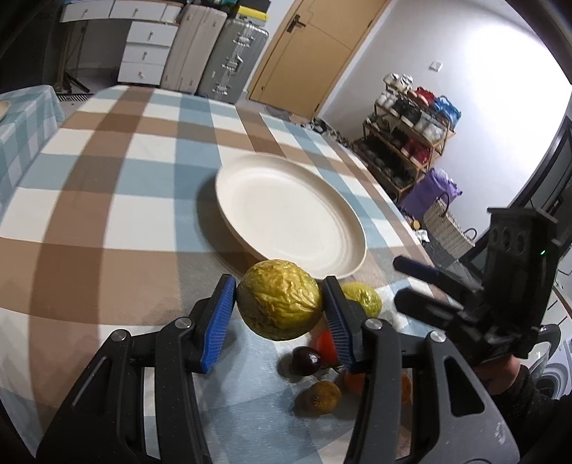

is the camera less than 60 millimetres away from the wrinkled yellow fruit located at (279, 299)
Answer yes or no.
No.
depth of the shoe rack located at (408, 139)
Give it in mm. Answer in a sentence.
It's roughly 1679 millimetres from the lens.
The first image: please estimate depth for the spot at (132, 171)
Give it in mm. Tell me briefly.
Estimated at 231 millimetres.
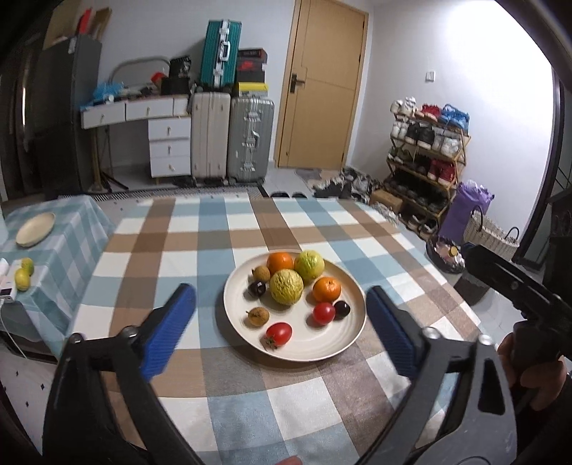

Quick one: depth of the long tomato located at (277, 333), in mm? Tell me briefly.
Estimated at 270 millimetres.
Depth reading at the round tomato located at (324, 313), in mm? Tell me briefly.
310 millimetres or so.
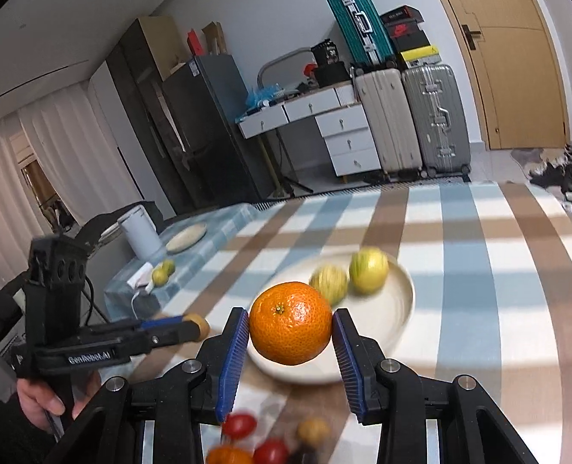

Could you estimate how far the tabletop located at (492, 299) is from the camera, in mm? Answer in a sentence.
Its depth is about 234 millimetres.
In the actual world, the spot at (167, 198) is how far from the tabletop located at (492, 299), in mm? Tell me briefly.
Straight line: 3849 millimetres.
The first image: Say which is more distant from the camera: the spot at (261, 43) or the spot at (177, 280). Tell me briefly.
Looks like the spot at (261, 43).
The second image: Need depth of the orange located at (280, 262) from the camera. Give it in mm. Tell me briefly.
Roughly 376 millimetres.
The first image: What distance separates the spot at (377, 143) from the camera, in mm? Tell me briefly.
2033 millimetres, roughly.
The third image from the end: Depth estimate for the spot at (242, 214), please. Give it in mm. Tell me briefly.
About 274 millimetres.
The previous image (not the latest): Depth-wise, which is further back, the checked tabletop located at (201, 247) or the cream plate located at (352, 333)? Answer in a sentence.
That's the checked tabletop.
